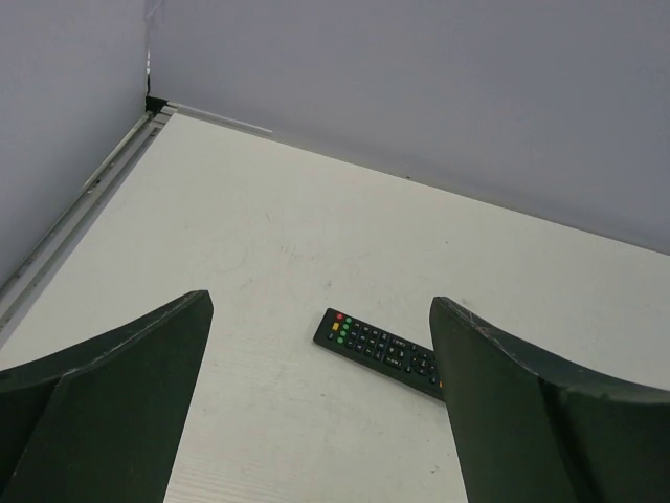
**which is nearer, pixel (410, 71) or pixel (235, 442)**
pixel (235, 442)

**I'd like the distance from the camera to pixel (358, 270). I need it in mm. A rough figure will do. Number only.**
545

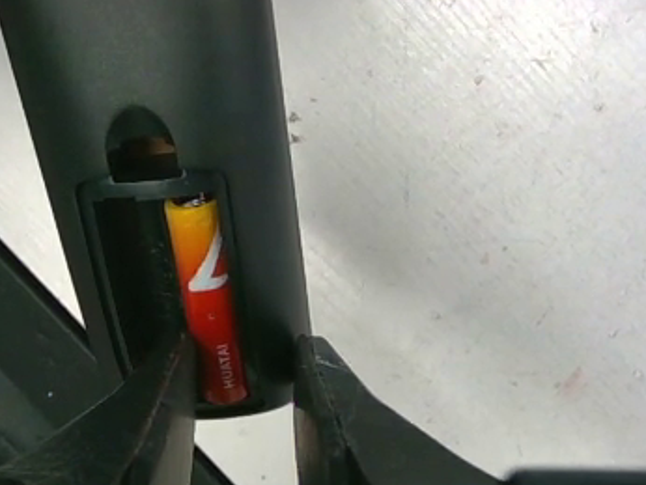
**which is nearer, pixel (542, 415) or pixel (290, 312)**
pixel (290, 312)

**I'd like the distance from the camera to pixel (118, 243). I need it in mm. A rough figure will do. Number only.**
135

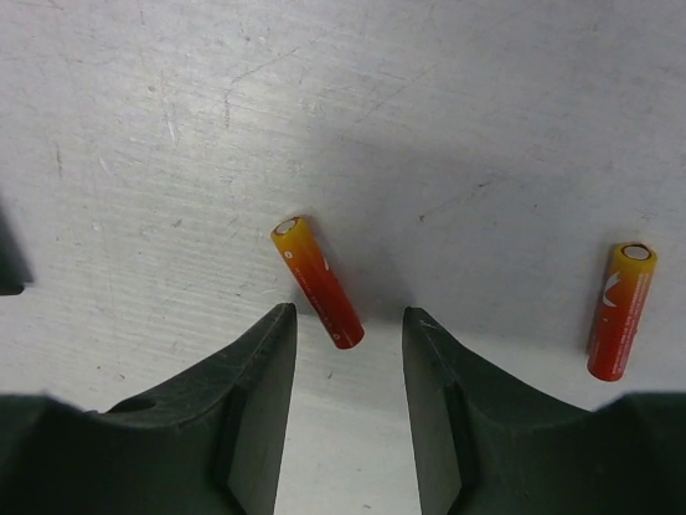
**which is nearer, pixel (258, 91) or pixel (323, 382)**
pixel (258, 91)

**I'd like the distance from the camera to pixel (345, 37). I need it in mm. A rough figure will do. Number only.**
110

